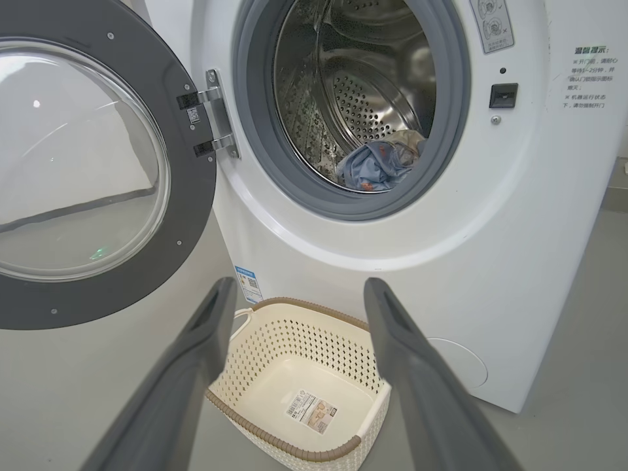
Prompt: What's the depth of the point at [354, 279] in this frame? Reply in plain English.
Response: In camera coordinates, the point at [354, 279] has a depth of 50.3 cm.

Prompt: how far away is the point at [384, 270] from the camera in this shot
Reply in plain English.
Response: The point at [384, 270] appears at a camera distance of 45.8 cm.

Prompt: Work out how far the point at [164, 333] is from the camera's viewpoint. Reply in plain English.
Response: From the lens, the point at [164, 333] is about 72.3 cm away.

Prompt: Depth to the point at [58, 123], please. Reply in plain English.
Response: In this image, the depth of the point at [58, 123] is roughly 34.8 cm.

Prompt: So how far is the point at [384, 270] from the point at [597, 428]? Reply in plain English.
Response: The straight-line distance between the point at [384, 270] and the point at [597, 428] is 36.4 cm.

